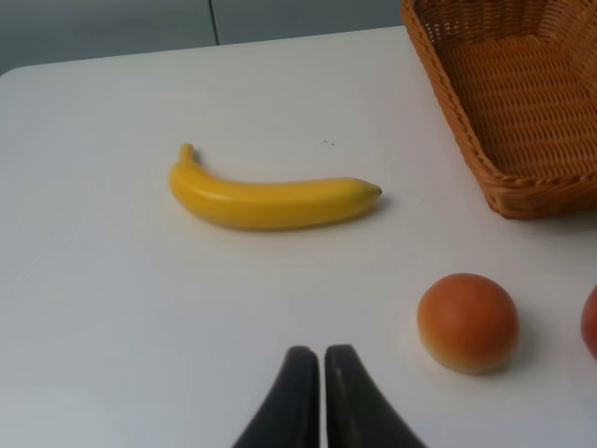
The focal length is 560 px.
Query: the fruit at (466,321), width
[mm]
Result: 65 millimetres
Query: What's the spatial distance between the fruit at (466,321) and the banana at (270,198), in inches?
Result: 7.1 inches
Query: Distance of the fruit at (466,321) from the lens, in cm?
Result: 36.9 centimetres
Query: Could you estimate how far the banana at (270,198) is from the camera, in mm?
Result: 456 millimetres
